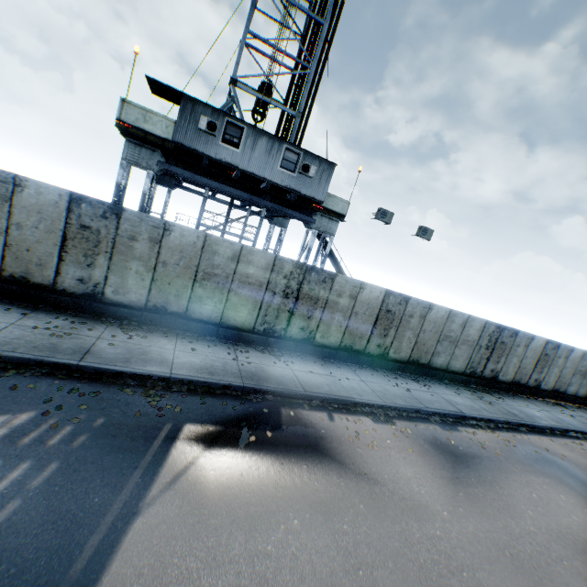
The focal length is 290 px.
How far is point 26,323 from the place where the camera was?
7.38 metres

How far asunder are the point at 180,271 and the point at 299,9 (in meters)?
15.5

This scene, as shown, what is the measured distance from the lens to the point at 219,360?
28.7ft

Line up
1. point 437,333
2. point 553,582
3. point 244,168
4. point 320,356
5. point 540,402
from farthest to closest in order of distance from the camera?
point 540,402
point 437,333
point 244,168
point 320,356
point 553,582

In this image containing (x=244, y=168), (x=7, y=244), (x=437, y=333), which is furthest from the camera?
(x=437, y=333)

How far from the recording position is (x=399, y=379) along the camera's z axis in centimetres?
1241

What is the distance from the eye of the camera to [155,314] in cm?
952

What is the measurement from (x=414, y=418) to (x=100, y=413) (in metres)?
8.84

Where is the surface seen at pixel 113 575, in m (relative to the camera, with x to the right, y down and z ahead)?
(-2.02, 3.16, 3.29)

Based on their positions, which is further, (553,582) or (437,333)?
(437,333)

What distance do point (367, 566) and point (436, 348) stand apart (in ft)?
35.9

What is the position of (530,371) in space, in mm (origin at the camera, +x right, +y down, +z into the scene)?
(13114, 4338, 16234)

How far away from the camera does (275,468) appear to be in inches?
221

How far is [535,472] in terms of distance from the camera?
28.5 feet

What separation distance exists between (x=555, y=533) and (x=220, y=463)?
7387 mm

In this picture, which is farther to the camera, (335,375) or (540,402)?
(540,402)

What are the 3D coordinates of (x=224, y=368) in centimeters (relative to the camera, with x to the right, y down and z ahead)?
(-198, 214, 841)

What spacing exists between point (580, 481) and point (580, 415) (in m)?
10.2

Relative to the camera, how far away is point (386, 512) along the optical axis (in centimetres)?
543

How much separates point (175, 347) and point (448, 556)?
25.3ft

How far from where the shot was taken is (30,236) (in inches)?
317

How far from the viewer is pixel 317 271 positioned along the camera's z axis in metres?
10.9

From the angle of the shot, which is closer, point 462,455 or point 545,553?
point 545,553
